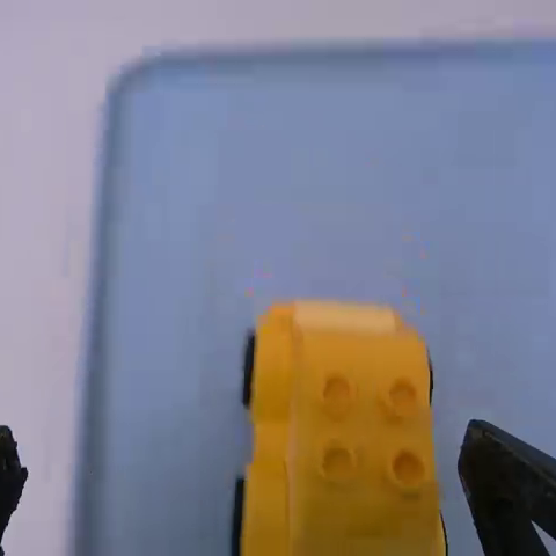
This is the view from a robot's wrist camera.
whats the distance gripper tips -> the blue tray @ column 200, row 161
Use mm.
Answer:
146 mm.
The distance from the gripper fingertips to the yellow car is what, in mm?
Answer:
28 mm.
